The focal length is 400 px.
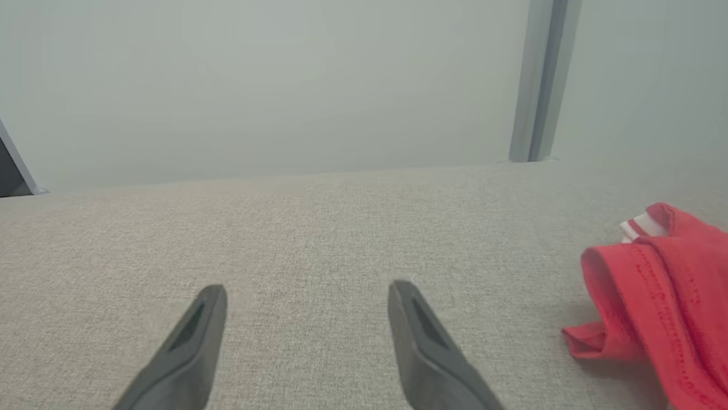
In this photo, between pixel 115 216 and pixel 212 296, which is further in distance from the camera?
pixel 115 216

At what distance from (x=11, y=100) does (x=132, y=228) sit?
26.36 inches

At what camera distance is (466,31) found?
653 mm

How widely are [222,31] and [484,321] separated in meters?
0.627

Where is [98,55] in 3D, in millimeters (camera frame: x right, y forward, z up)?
(-463, 682, 265)

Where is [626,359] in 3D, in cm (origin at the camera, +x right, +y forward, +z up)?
(11.0, 17.9, -6.5)

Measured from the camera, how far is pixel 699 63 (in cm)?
66.3

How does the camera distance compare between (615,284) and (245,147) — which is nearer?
(615,284)

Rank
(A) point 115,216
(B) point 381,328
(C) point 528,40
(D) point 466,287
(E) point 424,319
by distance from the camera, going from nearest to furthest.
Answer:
(E) point 424,319, (B) point 381,328, (D) point 466,287, (A) point 115,216, (C) point 528,40

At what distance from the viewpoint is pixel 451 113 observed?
2.332 ft

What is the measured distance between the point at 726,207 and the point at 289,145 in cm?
58.8

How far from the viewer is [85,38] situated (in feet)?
2.195

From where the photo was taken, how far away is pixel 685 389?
0.162m

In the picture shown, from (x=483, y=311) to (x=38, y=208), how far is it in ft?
1.551

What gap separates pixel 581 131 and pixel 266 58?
1.697 feet

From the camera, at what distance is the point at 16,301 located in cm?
24.9

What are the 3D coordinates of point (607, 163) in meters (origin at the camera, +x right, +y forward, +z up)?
(0.221, 0.415, 0.036)

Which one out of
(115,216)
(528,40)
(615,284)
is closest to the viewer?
(615,284)

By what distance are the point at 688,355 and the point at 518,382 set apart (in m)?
0.065

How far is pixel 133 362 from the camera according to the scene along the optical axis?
199 millimetres

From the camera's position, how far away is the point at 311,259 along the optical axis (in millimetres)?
276

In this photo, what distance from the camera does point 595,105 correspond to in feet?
2.291

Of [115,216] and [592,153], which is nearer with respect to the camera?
[115,216]
